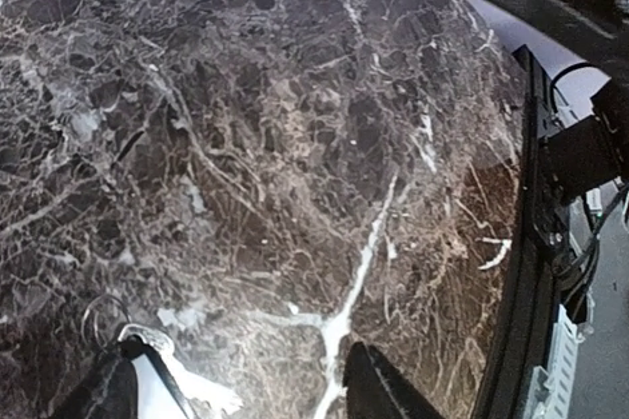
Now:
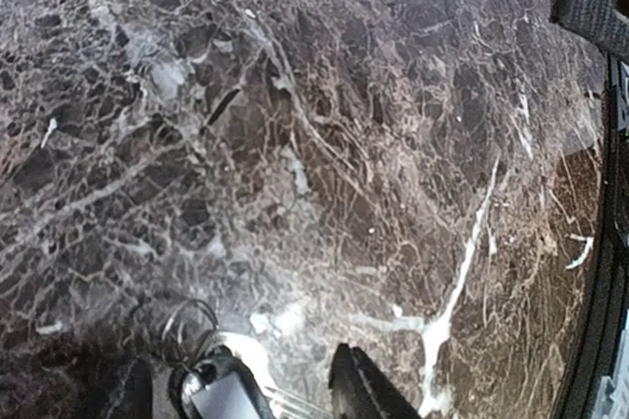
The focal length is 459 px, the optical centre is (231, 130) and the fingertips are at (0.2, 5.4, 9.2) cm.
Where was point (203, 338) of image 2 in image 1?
[119, 329]
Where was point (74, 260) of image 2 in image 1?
[15, 268]
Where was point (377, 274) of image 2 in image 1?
[271, 277]
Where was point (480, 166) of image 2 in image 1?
[375, 182]
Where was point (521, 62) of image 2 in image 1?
[425, 85]
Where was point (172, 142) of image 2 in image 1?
[89, 175]
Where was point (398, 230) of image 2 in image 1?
[291, 240]
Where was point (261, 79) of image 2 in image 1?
[162, 121]
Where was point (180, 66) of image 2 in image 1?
[94, 115]
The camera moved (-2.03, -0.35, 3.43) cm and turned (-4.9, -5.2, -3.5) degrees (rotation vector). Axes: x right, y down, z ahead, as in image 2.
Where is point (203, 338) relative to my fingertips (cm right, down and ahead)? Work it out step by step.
Same point in image 1: (119, 329)
Lens distortion: noticeable, but triangulation still works here
With the camera's turn undone = (119, 329) rotated by (4.9, 5.2, 3.5) degrees = (155, 275)
Disparity in y = 275 - 338 = -63 px
Pixels from centre = 275 - 130 = 145 px
Depth = (focal length × move down - pixels from centre × move ahead) / disparity = (459 × (-0.35) - 145 × 3.43) / (-63) = (-160.65 - 497.35) / (-63) = -658 / (-63) = 10.4 cm
Right of the camera ≈ -0.7 cm
Down from the camera ≈ 5.1 cm
From the fingertips = (right, down, depth) - fingertips = (-0.7, 5.1, 10.4) - (0.2, 5.4, 9.2) = (-0.9, -0.3, 1.2) cm
Between the fingers? maybe
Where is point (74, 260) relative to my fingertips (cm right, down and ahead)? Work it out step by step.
Same point in image 1: (15, 268)
Lens distortion: too large to triangulate
Estimated depth ≈ 10.5 cm
Right of the camera ≈ -3.9 cm
Down from the camera ≈ 3.2 cm
From the fingertips = (right, down, depth) - fingertips = (-3.9, 3.2, 10.5) - (0.2, 5.4, 9.2) = (-4.1, -2.2, 1.3) cm
Between the fingers? no
